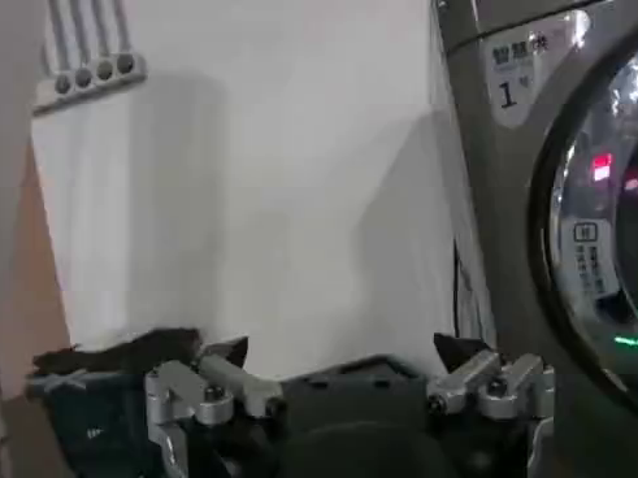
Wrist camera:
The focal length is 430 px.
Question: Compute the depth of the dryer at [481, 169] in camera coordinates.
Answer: 0.60 meters

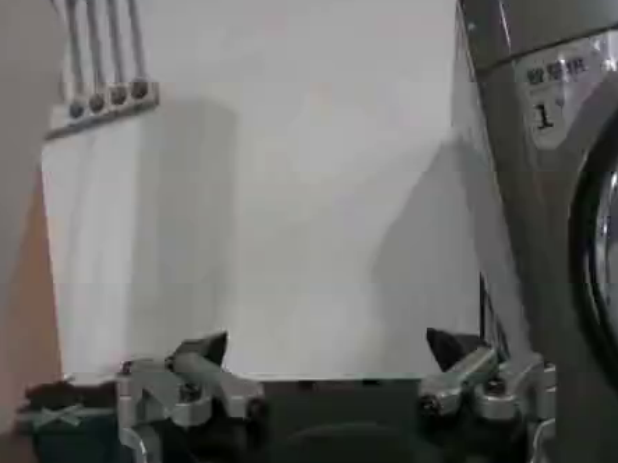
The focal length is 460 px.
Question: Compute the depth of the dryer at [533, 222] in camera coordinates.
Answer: 0.60 meters

